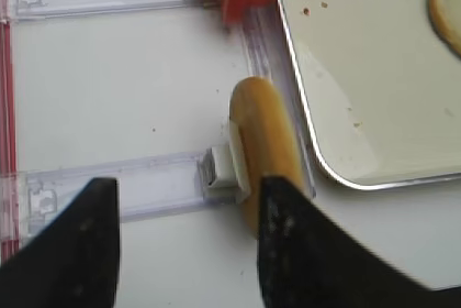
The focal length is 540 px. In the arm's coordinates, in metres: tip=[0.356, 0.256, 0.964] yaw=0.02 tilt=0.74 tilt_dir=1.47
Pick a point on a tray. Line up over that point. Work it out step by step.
Tray: pixel (398, 113)
Where the gripper would land: (147, 266)
Error right in the picture ≈ 0.167 m
Error up in the picture ≈ 0.098 m
Picture right, in the arm's axes = (cos(yaw), sin(yaw)) = (cos(0.02), sin(0.02)) = (1.000, 0.020)
Picture up, in the arm's axes = (-sin(yaw), cos(yaw)) = (-0.020, 1.000)
Move = error right × picture right + error up × picture up = 0.167 × (1.000, 0.020) + 0.098 × (-0.020, 1.000) = (0.165, 0.101) m
Target = tip + move = (0.356, 0.256) + (0.165, 0.101) = (0.521, 0.357) m
Distance to move = √(0.165² + 0.101²) = 0.193 m
Lined up before moving (within 0.02 m)? 0.193 ≥ 0.02, so no
